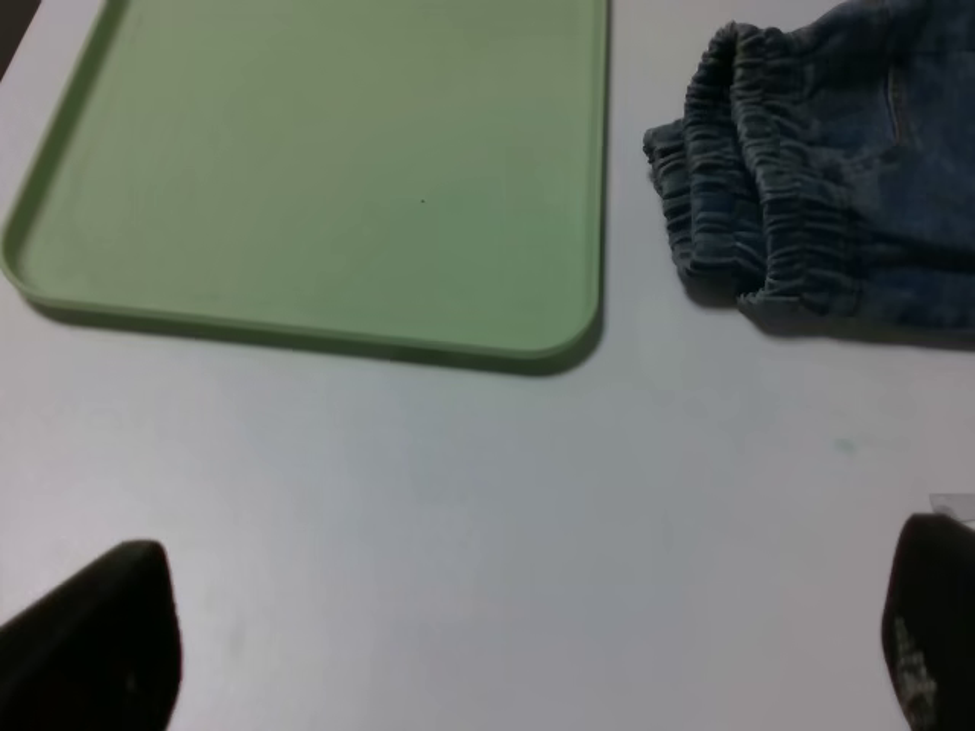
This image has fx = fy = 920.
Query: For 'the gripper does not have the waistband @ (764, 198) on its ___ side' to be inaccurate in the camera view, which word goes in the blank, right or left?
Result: Right
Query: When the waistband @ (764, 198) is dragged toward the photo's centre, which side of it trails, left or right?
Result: Right
